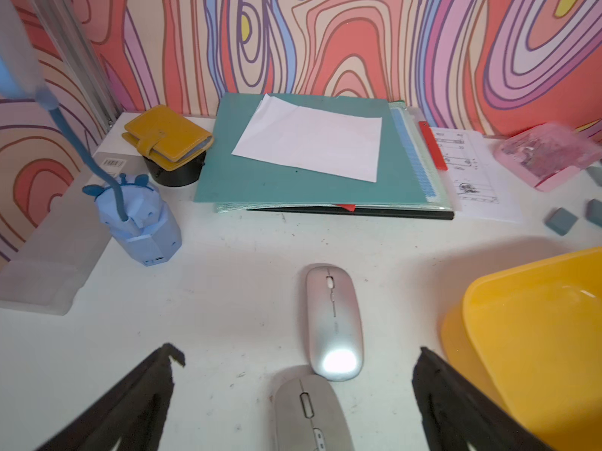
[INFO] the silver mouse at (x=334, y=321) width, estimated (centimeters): 5.6
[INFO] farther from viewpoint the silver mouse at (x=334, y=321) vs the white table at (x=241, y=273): white table
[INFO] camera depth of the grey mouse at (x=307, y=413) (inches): 8.2
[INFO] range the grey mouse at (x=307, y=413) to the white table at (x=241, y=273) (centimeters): 15.1
